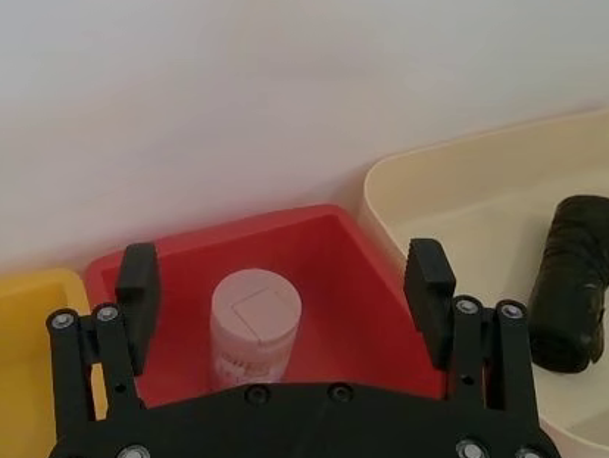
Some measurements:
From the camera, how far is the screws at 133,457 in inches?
approx. 4.0 inches
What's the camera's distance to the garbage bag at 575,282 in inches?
approx. 18.5 inches
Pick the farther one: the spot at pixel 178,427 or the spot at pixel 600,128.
the spot at pixel 600,128
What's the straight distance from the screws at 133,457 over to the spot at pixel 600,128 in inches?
approx. 24.3 inches
